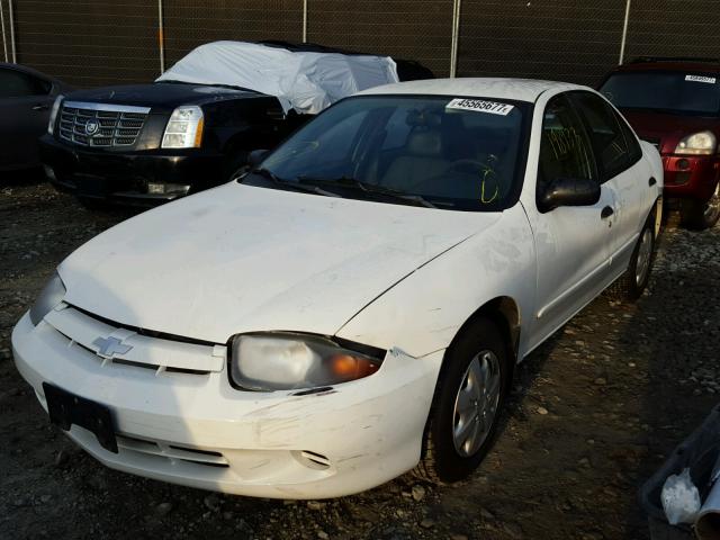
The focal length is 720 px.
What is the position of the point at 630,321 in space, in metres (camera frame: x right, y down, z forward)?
(1.73, 0.33, 4.58)

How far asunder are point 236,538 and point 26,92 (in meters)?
6.75

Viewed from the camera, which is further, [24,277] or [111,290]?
[24,277]

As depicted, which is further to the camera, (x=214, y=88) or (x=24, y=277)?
(x=214, y=88)

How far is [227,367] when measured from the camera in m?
2.23

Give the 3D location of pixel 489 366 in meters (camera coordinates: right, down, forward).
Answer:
(0.51, 0.38, 2.81)

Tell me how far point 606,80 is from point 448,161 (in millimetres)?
5384

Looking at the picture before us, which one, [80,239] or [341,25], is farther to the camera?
[341,25]

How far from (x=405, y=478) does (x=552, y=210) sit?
136 cm

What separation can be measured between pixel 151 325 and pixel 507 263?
1368 millimetres

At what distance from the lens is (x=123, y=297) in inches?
97.3

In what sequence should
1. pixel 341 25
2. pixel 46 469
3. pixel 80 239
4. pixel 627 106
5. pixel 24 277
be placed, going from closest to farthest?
pixel 46 469 → pixel 24 277 → pixel 80 239 → pixel 627 106 → pixel 341 25

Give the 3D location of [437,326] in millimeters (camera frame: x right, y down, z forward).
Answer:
(261, 192, 2424)

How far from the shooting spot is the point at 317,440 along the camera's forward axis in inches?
85.0

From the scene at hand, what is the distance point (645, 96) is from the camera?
7.43 m

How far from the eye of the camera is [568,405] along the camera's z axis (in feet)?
11.4

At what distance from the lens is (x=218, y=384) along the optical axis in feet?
7.23

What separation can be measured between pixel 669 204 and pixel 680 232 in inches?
14.1

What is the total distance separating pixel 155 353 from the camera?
227 centimetres

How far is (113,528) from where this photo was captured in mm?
2506

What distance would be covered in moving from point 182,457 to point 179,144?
3.80 m

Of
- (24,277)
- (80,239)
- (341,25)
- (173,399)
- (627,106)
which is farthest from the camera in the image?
(341,25)

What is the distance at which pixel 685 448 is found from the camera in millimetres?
2168
